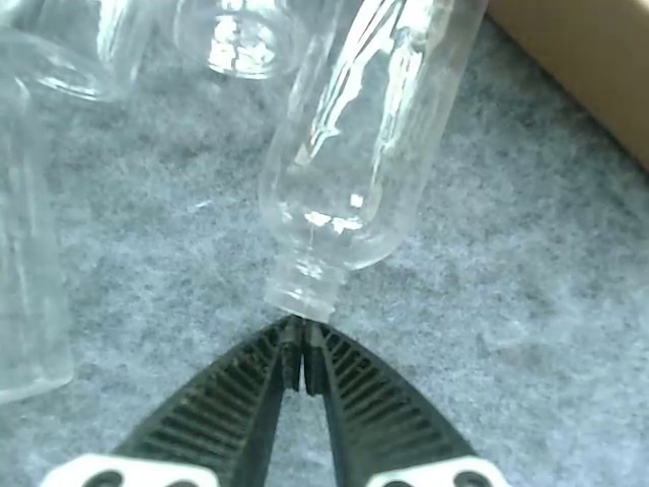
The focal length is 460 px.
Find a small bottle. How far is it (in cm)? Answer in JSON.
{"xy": [357, 139], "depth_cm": 14.4}
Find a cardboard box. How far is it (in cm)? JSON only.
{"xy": [591, 43], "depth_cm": 12.8}
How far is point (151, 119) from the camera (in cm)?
14.8
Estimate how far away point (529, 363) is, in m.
0.133
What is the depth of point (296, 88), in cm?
15.0
